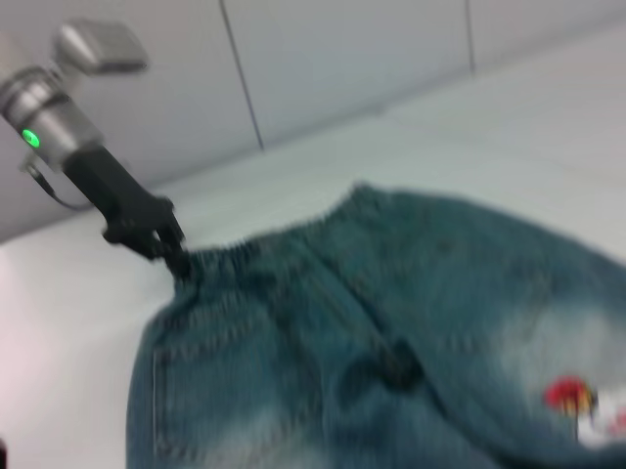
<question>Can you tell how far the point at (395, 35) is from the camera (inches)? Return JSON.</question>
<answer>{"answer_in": 35.3}</answer>
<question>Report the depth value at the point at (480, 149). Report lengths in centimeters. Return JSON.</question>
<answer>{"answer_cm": 70.3}</answer>
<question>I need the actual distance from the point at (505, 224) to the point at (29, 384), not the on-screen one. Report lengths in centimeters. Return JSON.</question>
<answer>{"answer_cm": 40.6}</answer>
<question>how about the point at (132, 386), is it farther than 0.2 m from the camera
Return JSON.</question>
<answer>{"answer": true}</answer>
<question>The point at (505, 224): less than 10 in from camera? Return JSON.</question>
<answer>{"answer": false}</answer>
